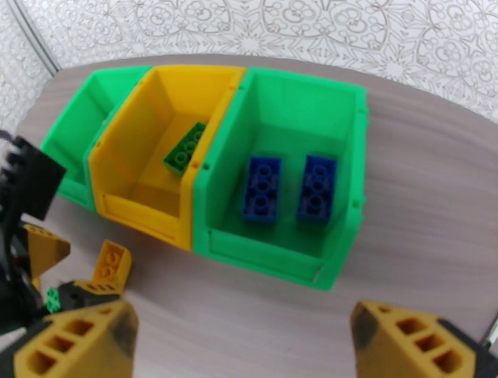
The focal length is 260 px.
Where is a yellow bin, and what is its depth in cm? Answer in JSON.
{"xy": [137, 193], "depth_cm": 28.2}
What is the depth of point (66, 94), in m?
0.432
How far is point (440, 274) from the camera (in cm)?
20.1
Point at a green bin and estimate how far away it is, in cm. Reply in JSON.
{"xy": [287, 115], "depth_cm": 27.7}
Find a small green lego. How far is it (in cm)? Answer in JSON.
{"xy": [177, 160], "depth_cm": 27.1}
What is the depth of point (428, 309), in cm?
18.8
